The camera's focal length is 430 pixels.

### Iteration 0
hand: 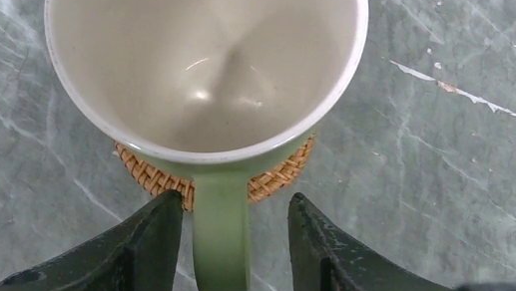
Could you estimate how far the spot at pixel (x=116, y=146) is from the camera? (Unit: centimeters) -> Approx. 20.6 centimeters
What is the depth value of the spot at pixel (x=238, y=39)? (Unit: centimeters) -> Approx. 17.0 centimeters
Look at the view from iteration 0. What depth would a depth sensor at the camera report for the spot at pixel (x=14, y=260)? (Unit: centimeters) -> Approx. 19.5 centimeters
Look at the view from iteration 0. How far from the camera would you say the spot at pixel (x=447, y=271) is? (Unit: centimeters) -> Approx. 20.5 centimeters

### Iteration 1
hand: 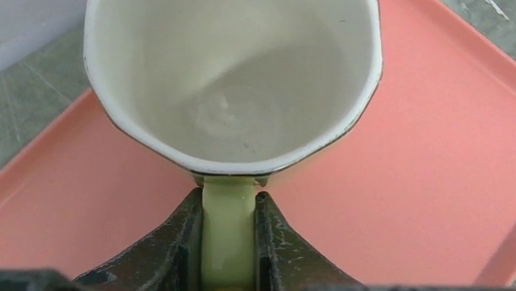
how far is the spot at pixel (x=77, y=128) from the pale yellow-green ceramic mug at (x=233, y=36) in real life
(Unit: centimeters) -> Approx. 10.6 centimeters
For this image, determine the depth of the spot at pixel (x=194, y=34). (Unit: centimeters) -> Approx. 15.6 centimeters
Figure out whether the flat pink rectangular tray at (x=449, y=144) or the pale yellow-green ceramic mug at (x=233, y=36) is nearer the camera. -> The pale yellow-green ceramic mug
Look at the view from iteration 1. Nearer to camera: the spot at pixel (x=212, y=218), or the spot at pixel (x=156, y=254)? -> The spot at pixel (x=156, y=254)

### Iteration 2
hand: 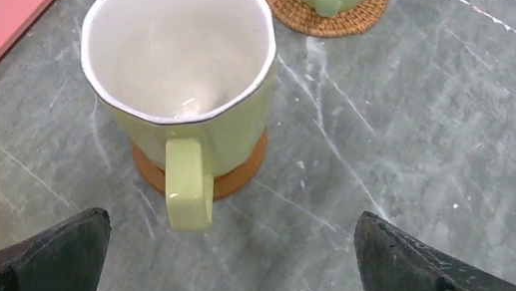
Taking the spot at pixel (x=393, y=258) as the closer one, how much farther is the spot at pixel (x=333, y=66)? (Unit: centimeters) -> Approx. 22.4 centimeters
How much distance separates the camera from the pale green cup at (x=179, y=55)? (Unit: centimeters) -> Approx. 22.6 centimeters
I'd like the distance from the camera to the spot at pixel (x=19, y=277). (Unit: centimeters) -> Approx. 7.8 centimeters
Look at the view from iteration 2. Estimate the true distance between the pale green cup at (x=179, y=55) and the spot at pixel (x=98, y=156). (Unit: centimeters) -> Approx. 10.4 centimeters
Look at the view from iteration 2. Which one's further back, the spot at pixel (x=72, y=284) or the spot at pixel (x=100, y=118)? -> The spot at pixel (x=100, y=118)
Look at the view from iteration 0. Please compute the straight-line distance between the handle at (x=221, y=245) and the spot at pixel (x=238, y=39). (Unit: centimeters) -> Approx. 8.8 centimeters
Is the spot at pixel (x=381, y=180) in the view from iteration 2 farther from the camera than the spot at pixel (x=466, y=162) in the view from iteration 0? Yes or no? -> Yes
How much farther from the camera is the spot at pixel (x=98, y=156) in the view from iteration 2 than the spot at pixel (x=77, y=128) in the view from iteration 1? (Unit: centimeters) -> 6.7 centimeters
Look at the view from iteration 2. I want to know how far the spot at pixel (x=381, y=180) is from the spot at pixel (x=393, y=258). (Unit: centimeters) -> Approx. 20.2 centimeters
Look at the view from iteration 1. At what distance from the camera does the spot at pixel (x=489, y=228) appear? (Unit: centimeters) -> Approx. 22.8 centimeters
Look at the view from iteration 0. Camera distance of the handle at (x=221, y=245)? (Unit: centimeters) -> Approx. 11.4 centimeters
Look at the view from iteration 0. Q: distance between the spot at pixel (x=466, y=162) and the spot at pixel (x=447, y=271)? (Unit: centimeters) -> Approx. 5.4 centimeters
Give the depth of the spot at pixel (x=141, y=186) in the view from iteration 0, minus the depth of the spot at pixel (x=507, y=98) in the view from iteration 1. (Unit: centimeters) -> -4.1 centimeters
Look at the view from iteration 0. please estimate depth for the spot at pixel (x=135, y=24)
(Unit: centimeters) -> Approx. 13.9 centimeters
